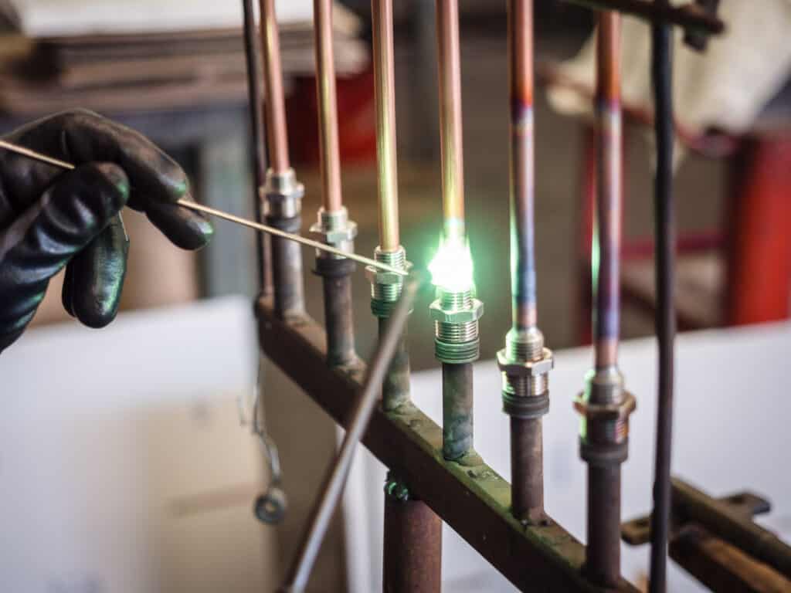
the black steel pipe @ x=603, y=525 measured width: 0.5in.
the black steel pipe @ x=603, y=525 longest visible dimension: 1.9in.
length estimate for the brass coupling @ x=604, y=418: 1.5in.
